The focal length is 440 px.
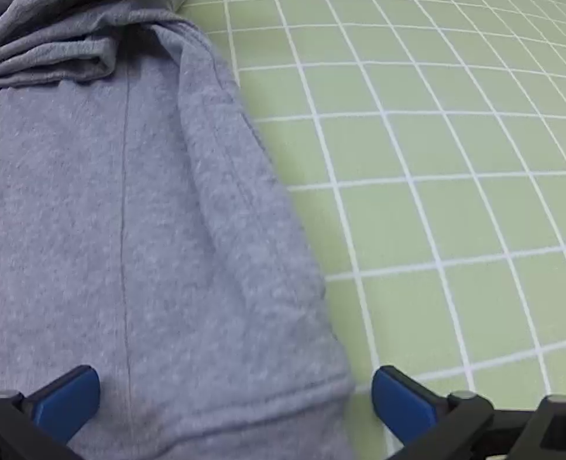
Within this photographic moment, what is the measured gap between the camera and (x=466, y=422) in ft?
0.247

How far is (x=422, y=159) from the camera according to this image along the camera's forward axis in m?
0.237

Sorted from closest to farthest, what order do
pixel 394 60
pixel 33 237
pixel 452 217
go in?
pixel 33 237
pixel 452 217
pixel 394 60

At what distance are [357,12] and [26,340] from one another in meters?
0.321

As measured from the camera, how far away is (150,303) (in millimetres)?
151

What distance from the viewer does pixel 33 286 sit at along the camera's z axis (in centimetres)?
15.3

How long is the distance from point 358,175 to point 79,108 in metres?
0.163

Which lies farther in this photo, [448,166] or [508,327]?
[448,166]

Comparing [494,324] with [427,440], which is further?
[494,324]

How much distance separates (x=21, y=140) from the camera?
21.4cm

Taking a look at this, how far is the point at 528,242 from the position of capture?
0.701ft

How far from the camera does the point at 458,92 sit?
27.0cm

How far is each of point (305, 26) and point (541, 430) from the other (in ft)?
1.000

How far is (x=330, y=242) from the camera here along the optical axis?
208 mm

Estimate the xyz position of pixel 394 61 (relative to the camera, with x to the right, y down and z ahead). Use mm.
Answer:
(80, -119, 284)

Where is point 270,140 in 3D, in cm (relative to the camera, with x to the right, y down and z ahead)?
(-0.6, -4.9, 23.7)
